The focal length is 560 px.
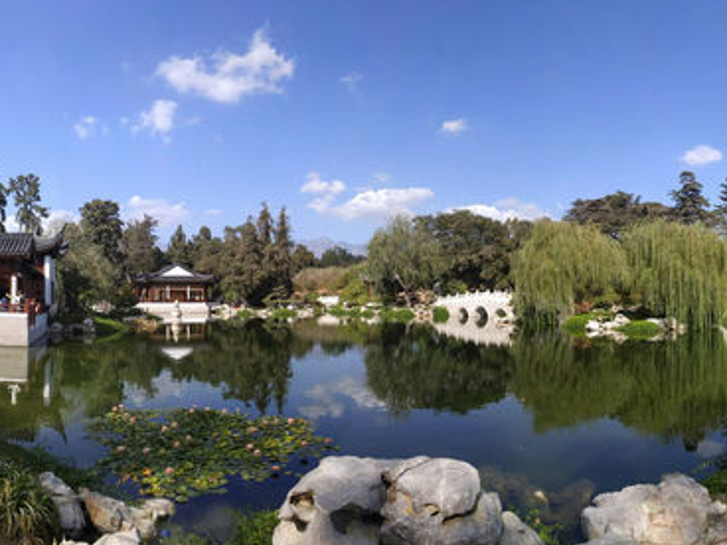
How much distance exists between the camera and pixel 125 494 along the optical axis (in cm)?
533

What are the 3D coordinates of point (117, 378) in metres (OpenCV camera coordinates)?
(-5.49, 2.35, 11.97)

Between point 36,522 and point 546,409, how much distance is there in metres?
8.32

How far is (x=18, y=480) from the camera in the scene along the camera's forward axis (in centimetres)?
389

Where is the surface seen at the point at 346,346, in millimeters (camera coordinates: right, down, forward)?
(-620, 2516, 18966)

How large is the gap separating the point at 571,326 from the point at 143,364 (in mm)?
16700

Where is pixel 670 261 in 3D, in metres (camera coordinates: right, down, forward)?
(11.16, -0.39, 21.67)

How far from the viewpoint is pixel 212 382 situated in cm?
1188

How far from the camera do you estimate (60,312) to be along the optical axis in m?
21.4

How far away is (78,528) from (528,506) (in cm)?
416

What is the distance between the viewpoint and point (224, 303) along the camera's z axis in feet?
125

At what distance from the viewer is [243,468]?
625 cm

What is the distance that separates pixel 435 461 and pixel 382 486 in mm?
387

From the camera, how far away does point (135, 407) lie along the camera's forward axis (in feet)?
29.9

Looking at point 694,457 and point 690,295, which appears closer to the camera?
point 694,457

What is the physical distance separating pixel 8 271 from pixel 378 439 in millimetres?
16688

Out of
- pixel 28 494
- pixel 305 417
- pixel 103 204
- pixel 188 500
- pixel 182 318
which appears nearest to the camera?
pixel 28 494

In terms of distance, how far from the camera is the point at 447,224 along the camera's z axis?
135 feet

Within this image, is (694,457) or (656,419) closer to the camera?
(694,457)

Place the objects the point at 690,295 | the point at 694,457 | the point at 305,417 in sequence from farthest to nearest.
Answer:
1. the point at 690,295
2. the point at 305,417
3. the point at 694,457

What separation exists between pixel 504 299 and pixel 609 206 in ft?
75.0

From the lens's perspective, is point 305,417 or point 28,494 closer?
point 28,494

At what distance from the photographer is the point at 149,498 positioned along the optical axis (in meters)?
5.28
